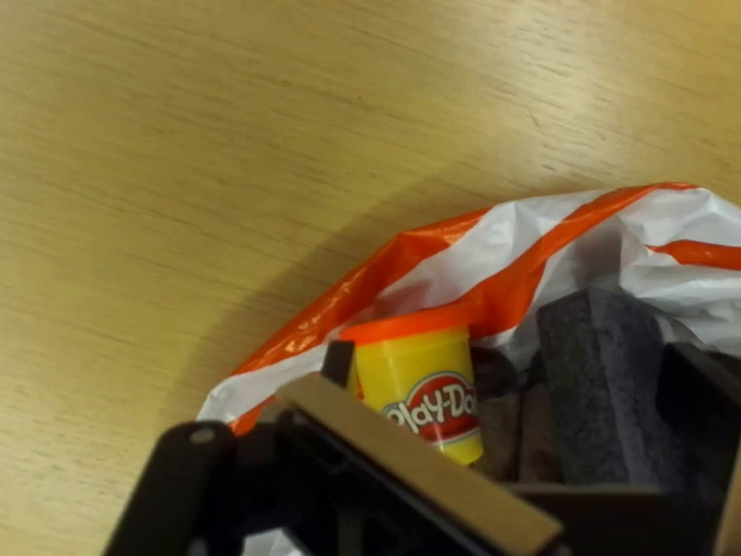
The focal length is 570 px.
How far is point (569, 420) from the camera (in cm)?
19.1
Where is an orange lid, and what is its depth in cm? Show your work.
Location: (443, 317)
Opposite edges: (340, 338), (471, 312)
Span in the image = √((471 - 340)² + (338 - 312)²) = 134 px
True span ≈ 4.6 cm
Distance = focal length × true span / span in the image = 570 × 4.6 / 134 = 19.6 cm
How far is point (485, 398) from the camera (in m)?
0.222
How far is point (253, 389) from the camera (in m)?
0.226
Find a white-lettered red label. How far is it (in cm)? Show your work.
Location: (436, 411)
Opposite edges: (415, 384), (455, 440)
Span in the image = √((455 - 415)² + (440 - 384)²) = 69 px
True span ≈ 2.4 cm
Distance = focal length × true span / span in the image = 570 × 2.4 / 69 = 19.8 cm
